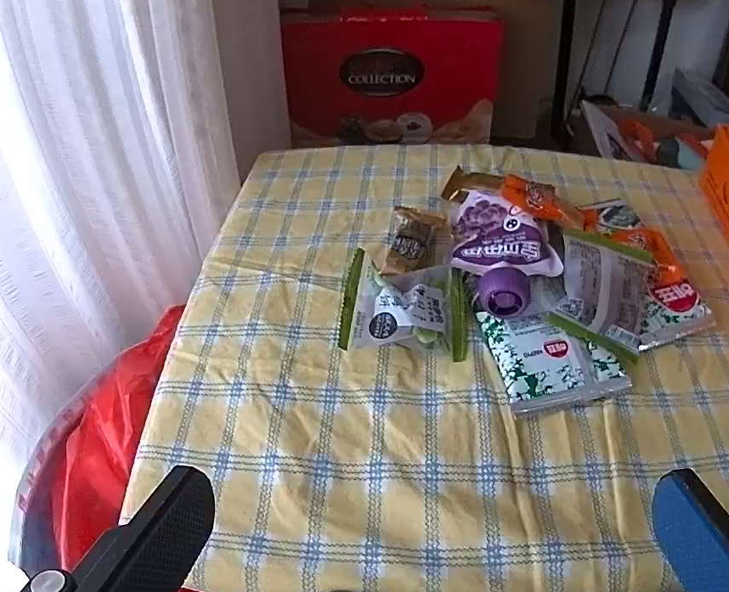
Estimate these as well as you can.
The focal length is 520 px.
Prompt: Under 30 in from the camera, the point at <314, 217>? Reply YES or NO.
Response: YES.

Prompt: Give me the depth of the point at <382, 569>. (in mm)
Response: 222 mm.

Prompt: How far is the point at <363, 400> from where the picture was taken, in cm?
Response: 29.5 cm.

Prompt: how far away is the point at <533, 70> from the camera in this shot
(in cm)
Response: 73.9 cm.

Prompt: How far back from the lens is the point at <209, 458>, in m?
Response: 0.277 m.

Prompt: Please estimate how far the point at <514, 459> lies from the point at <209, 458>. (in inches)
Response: 6.6 in.

